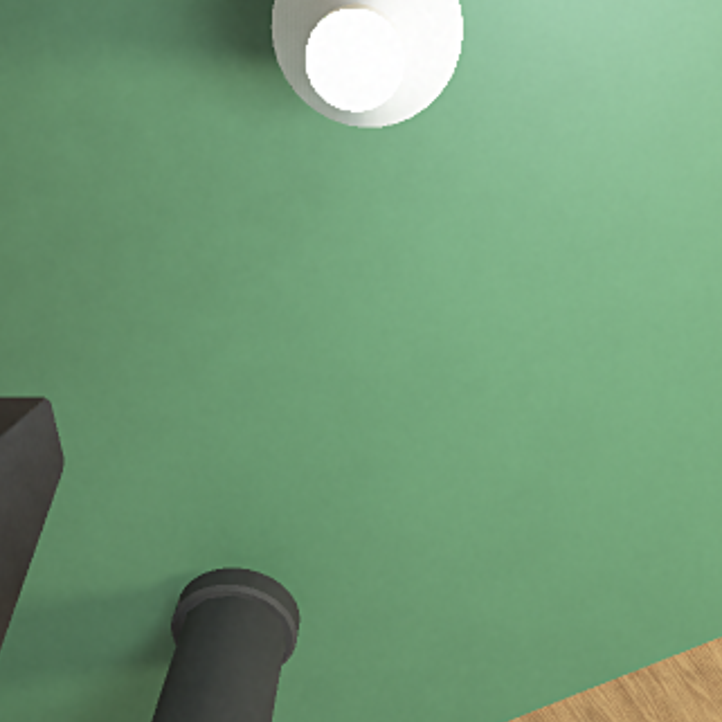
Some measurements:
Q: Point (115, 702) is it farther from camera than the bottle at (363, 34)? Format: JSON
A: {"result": true}
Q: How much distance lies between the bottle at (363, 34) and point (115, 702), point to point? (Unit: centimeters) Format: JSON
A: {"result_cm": 60.5}
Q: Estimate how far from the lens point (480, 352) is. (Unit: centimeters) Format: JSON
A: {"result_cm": 54.5}
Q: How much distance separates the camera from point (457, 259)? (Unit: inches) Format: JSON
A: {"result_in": 20.4}
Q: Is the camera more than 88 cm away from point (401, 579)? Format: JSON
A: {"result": false}
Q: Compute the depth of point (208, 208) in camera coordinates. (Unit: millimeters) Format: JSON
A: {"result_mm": 513}
